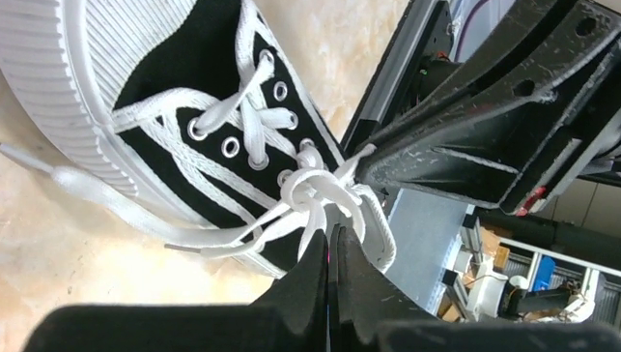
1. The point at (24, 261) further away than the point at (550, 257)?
No
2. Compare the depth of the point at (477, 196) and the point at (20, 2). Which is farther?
point at (477, 196)
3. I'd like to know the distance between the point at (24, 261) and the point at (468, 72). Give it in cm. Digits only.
20.7
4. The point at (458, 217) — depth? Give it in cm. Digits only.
79.3
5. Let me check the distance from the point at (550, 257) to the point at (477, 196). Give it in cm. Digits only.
405.7
